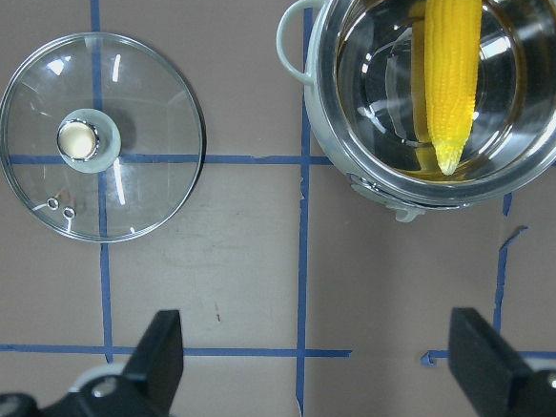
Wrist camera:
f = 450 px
Pixel (146,241) lies at roughly 530 millimetres from the camera.
For pixel (336,206) versus pixel (453,124), the deeper object is pixel (336,206).
The estimated distance from pixel (453,124) to pixel (182,234) is 317 millimetres.
The photo places pixel (254,290) at a depth of 534 millimetres.
Given pixel (413,25) and pixel (182,234), the farther one from the lens is pixel (182,234).
